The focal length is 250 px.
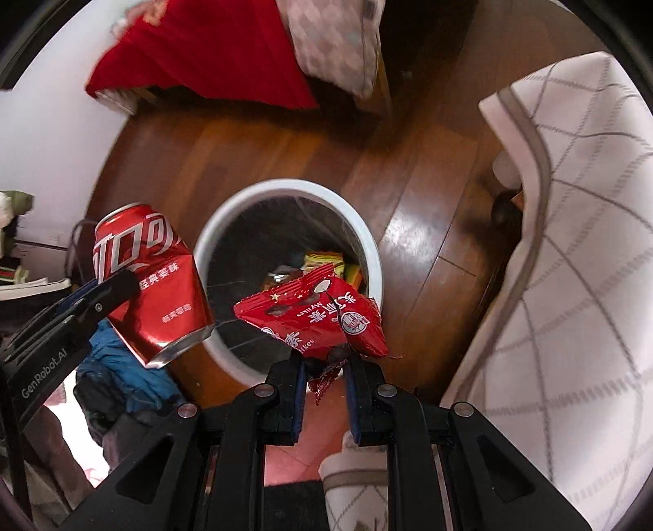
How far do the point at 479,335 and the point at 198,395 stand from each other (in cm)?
73.8

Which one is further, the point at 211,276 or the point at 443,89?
the point at 443,89

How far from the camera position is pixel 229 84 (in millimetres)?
490

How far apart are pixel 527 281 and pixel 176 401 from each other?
2.562ft

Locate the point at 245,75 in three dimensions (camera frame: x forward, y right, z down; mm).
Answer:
(430, -186, -476)

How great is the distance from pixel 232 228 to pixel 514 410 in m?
0.358

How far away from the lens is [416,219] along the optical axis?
48.6 cm

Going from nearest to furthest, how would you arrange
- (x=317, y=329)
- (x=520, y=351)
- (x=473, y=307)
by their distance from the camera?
(x=317, y=329) < (x=520, y=351) < (x=473, y=307)

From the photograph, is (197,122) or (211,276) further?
(197,122)

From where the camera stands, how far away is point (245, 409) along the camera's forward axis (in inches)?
2.64

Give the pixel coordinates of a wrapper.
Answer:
(314, 319)

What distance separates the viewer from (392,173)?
508 millimetres

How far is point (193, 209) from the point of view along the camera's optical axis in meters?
0.685

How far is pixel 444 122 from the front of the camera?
47.5 centimetres

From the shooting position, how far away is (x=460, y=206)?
45.8 centimetres

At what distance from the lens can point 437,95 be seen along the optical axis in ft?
1.582

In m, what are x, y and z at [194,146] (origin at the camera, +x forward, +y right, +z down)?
(0.726, -0.467, -0.467)

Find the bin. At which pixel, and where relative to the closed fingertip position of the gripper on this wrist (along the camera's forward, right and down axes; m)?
[369, 245], offset (0.110, 0.042, -0.067)

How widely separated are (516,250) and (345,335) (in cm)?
24.0
